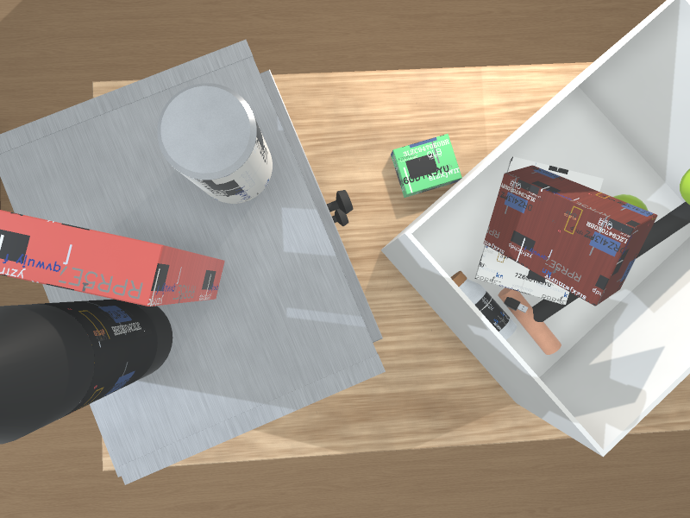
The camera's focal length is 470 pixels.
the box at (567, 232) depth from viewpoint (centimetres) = 52.3
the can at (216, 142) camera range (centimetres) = 34.9
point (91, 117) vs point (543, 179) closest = point (91, 117)
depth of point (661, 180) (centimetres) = 71.6
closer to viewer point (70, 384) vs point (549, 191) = point (70, 384)
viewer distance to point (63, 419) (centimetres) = 127.9
